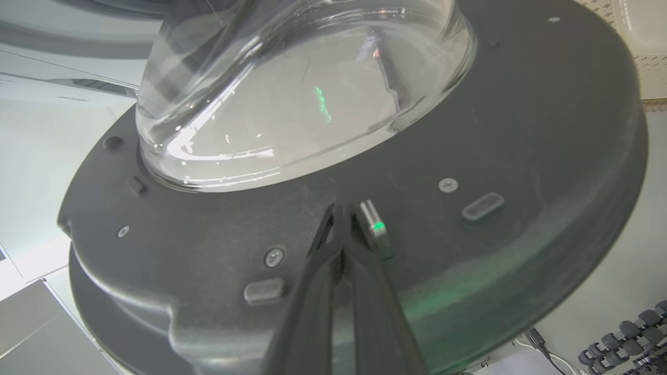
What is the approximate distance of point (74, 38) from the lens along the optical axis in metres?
0.262

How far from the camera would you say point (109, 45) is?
302 millimetres

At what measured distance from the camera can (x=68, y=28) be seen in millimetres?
246

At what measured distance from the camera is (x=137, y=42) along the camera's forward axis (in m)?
0.321

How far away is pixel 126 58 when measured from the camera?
336 millimetres

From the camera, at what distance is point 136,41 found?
317 mm
